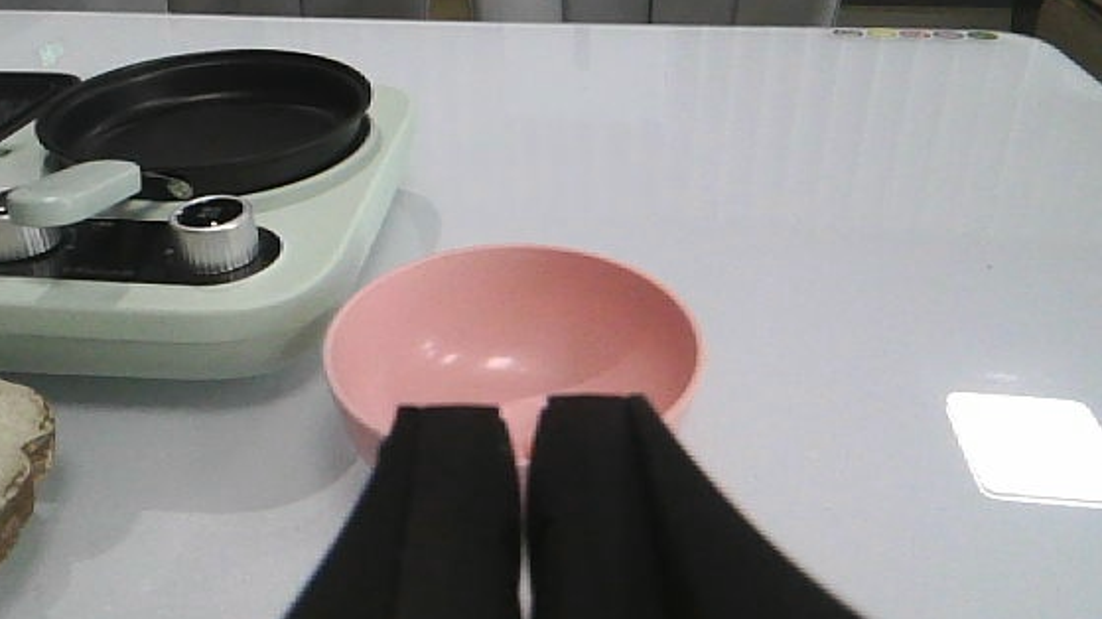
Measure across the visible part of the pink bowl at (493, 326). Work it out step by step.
Actual size ≈ 13.0 cm
Opposite edges: (324, 354), (700, 354)
Size in pixels = 700 − 324 = 376 px
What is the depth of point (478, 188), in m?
0.581
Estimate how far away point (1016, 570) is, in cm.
31.8
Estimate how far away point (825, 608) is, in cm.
7.2
